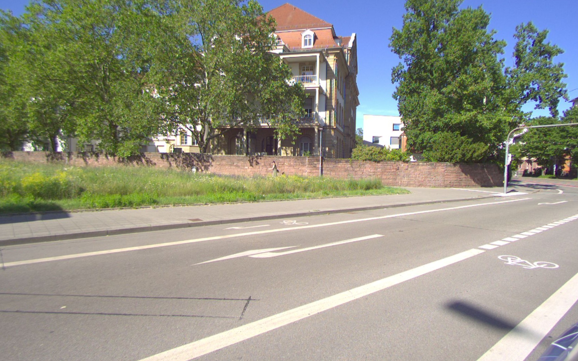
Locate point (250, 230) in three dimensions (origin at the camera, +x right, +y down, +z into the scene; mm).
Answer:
(-975, 1225, 8847)

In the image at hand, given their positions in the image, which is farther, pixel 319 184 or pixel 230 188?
pixel 319 184

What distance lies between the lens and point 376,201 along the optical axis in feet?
52.6

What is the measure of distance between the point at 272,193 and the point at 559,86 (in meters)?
28.6

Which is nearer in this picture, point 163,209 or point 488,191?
point 163,209

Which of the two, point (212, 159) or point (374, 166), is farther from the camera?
point (212, 159)

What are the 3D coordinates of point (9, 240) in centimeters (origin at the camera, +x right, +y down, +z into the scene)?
(-557, 116, 684)

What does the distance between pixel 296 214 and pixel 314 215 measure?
0.64 metres

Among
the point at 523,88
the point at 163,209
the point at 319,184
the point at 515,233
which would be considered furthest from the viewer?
the point at 523,88

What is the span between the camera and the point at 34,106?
3273cm

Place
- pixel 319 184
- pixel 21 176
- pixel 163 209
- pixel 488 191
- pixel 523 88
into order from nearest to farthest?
pixel 163 209
pixel 21 176
pixel 319 184
pixel 488 191
pixel 523 88

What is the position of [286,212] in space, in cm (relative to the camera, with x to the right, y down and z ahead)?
(-8, 103, 1170)

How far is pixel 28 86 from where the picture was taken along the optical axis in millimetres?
30010

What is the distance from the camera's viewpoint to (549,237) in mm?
8385

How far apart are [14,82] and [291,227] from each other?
113ft

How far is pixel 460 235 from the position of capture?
330 inches

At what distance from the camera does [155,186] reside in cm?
1371

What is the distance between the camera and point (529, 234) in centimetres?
880

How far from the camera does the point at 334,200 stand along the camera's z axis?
15.8 metres

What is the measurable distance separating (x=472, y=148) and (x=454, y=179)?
3.13 m

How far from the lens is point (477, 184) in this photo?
3388 cm

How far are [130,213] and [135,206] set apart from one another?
3.70 ft

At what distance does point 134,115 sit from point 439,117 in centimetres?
2834
